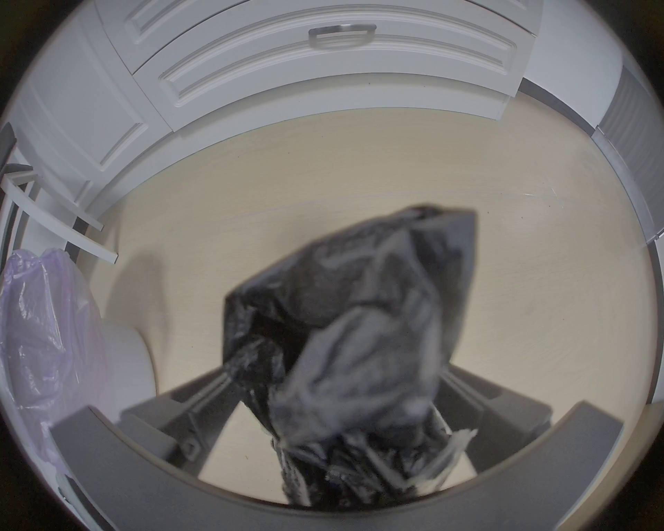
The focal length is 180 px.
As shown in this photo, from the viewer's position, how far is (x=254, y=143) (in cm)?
31.0

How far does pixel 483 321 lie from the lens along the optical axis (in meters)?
0.152

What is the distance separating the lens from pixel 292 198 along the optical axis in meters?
0.239

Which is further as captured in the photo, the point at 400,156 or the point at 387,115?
the point at 387,115

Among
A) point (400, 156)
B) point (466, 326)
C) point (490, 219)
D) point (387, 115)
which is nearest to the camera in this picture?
point (466, 326)

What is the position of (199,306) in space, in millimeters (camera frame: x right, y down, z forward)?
(-177, 54, 204)

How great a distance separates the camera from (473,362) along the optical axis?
0.140m

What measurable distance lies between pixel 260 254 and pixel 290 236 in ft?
0.144

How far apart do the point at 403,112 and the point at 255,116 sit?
315mm

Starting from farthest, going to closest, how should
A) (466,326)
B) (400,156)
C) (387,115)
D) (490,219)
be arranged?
(387,115), (400,156), (490,219), (466,326)

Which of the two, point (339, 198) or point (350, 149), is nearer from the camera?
point (339, 198)

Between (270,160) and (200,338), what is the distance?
29.7cm

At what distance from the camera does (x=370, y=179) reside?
0.232 m

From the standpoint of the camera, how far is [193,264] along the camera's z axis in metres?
0.228

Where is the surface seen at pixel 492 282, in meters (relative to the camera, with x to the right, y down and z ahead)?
(0.186, 0.019, 0.163)

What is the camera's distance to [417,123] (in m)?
0.273

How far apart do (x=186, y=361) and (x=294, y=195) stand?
0.275 metres

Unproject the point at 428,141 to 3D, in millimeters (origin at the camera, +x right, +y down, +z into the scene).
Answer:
(169, -217, 251)

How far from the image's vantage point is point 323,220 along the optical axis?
219 mm

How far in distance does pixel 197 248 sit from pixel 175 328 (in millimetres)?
124

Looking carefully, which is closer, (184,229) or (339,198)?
(339,198)

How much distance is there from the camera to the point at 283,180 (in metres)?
0.254

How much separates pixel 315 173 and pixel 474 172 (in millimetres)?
255
